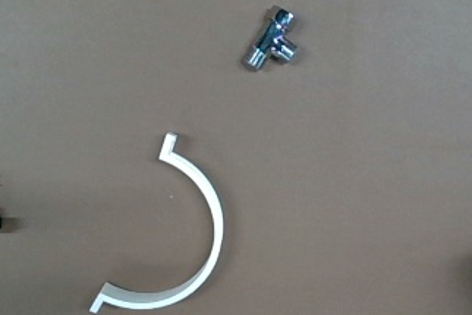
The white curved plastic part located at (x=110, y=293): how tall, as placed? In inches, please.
0.6 in
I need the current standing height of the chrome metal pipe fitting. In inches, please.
0.6 in
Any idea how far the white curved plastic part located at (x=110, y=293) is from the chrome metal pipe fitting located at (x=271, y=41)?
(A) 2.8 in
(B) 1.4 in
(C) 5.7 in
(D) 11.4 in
(D)
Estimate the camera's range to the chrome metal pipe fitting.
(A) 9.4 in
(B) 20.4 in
(B)
